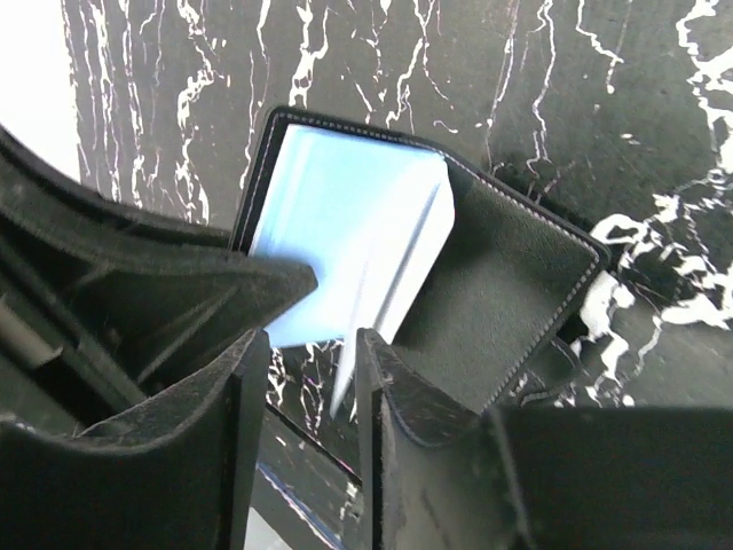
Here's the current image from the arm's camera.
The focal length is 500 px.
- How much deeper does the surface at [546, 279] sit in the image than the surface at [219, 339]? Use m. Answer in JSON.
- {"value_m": 0.028}
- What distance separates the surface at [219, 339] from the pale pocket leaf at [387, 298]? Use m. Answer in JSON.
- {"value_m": 0.076}
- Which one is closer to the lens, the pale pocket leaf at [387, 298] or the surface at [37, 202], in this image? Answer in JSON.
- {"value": "surface at [37, 202]"}
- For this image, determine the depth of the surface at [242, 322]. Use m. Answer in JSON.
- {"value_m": 0.187}
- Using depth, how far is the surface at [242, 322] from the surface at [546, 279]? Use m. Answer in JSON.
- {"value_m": 0.126}
